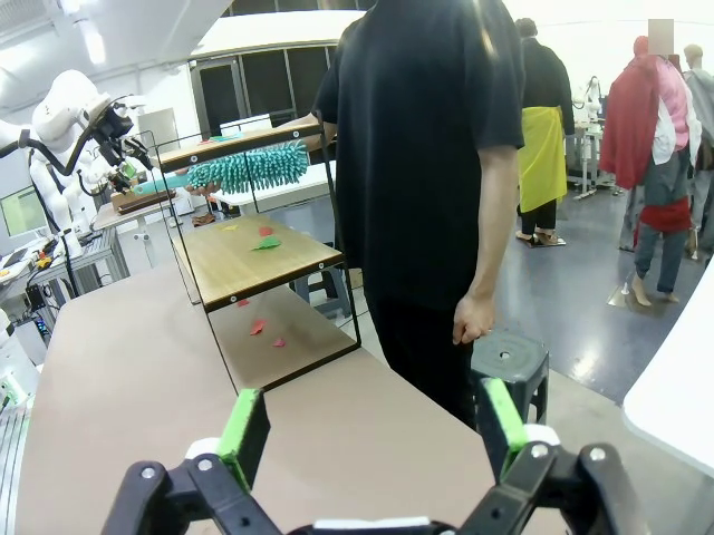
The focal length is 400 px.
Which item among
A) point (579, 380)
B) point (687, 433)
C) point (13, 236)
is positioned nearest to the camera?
point (687, 433)

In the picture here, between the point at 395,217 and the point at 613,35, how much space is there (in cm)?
545.4

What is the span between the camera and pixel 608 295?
6.579 feet

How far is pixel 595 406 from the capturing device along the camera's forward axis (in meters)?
1.32

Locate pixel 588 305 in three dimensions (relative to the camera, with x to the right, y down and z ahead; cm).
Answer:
(127.2, 16.1, 195.5)

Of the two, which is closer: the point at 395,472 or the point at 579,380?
the point at 395,472

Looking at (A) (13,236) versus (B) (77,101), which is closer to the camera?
(B) (77,101)

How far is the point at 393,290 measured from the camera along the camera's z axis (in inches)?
31.20

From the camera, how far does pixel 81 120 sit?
27.85 inches

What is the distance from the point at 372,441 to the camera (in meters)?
0.45

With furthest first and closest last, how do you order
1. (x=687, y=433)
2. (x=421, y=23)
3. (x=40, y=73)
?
1. (x=40, y=73)
2. (x=421, y=23)
3. (x=687, y=433)

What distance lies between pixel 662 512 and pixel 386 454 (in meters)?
1.16

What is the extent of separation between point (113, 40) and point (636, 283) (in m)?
5.01

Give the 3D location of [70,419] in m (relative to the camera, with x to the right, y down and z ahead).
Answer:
(-0.480, 0.240, 0.520)

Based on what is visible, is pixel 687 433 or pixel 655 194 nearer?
pixel 687 433

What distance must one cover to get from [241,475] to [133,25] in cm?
438.5

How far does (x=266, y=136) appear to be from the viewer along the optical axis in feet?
1.49

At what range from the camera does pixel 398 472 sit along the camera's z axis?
0.40 metres

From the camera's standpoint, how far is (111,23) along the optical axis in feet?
8.67

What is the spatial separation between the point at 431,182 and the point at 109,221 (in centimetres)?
217.7

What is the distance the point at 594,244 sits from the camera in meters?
2.65

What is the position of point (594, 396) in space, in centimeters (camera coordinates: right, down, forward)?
(94.9, 47.9, 136.6)

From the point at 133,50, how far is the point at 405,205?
4994 mm
